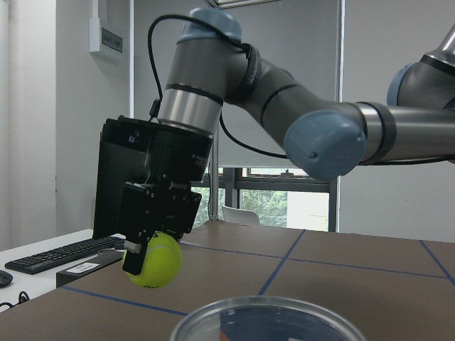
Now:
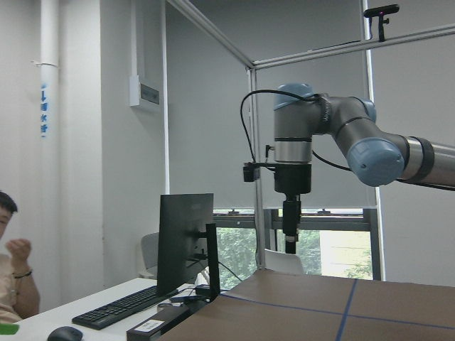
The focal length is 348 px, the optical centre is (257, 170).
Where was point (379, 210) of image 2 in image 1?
hidden
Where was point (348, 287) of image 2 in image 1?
[295, 236]
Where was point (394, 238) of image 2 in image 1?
[353, 200]
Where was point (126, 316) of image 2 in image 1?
[67, 262]
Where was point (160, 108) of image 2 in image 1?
[123, 57]
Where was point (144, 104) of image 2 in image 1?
[105, 51]
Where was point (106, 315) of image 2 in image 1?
[43, 261]
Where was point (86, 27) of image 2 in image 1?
out of view
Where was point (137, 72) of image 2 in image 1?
[98, 14]
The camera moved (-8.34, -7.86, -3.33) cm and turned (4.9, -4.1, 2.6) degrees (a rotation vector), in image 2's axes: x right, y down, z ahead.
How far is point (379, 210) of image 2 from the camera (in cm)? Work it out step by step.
In image 1: hidden, so can't triangulate
Depth ≈ 220.7 cm
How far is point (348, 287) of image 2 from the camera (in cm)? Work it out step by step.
In image 1: (295, 236)
Lens distortion: small
With the camera's turn undone = (295, 236) rotated by (-4.9, 4.1, -2.6) degrees = (325, 266)
Shift in x = 325 − 348 = -23 px
Pixels from centre = 325 − 257 = 68 px
Depth = (focal length × move right − pixels from centre × move ahead) ÷ shift = (348 × (-8.34) − 68 × (-3.33)) ÷ (-23) = (-2902.32 − (-226.44)) ÷ (-23) = -2675.88 ÷ (-23) = 116.3 cm
